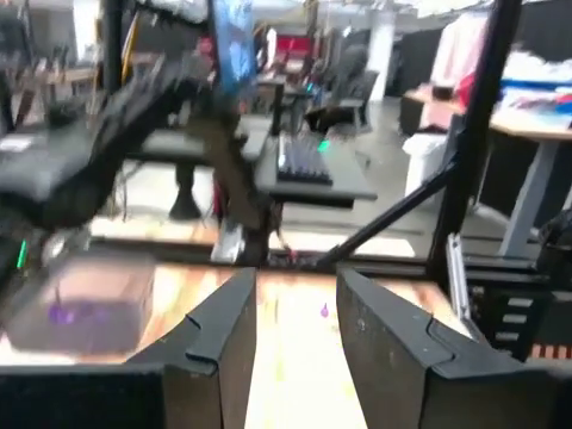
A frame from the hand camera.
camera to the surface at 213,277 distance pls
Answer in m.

0.718 m

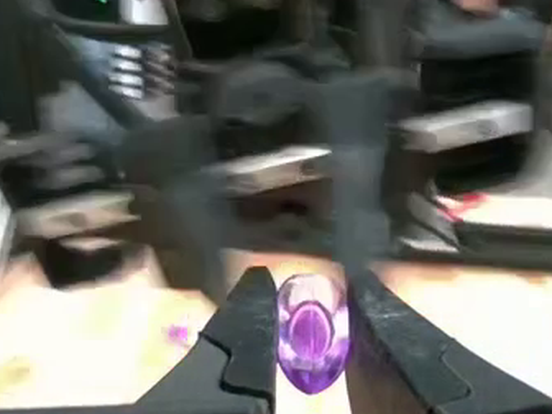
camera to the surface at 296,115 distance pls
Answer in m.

0.172 m

